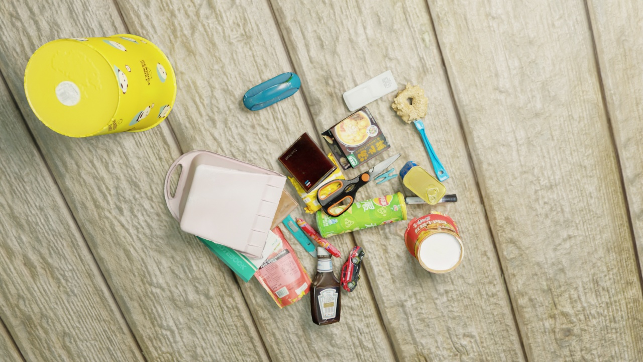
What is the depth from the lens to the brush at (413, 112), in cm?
109.8
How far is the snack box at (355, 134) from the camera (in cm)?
110.0
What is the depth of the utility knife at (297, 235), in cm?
117.7
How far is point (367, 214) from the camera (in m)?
1.095
